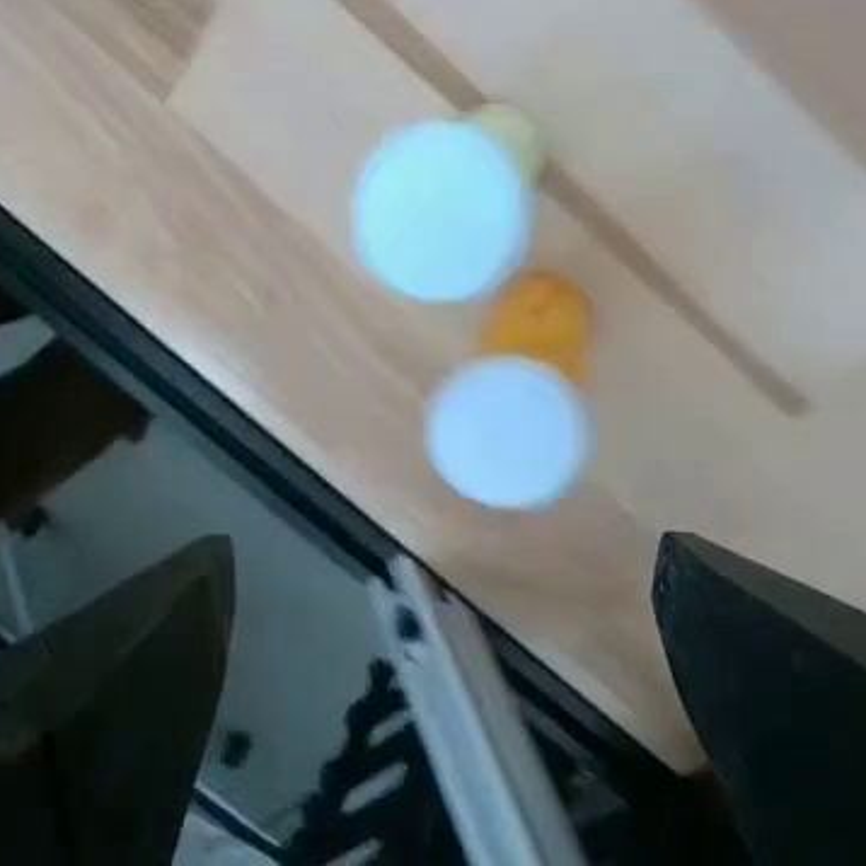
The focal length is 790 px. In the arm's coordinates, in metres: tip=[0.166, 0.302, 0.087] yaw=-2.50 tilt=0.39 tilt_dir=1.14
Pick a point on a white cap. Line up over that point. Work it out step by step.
White cap: at (506, 426)
Spot straight below the gripper: (487, 475)
Offset right in the picture ≈ 0.002 m
Offset up in the picture ≈ 0.008 m
Picture right, in the arm's axes = (cos(yaw), sin(yaw)) = (cos(-2.50), sin(-2.50)) = (-0.801, -0.598)
Picture up, in the arm's axes = (-sin(yaw), cos(yaw)) = (0.598, -0.801)
Move = offset right * picture right + offset up * picture up = 0.002 * (-0.801, -0.598) + 0.008 * (0.598, -0.801) = (0.003, -0.008) m
Target = tip + move = (0.166, 0.302) + (0.003, -0.008) = (0.169, 0.294) m
Length of the move = sqrt(0.003^2 + (-0.008)^2) = 0.009 m
Lined up before moving (within 0.02 m)? 0.009 < 0.02, so yes
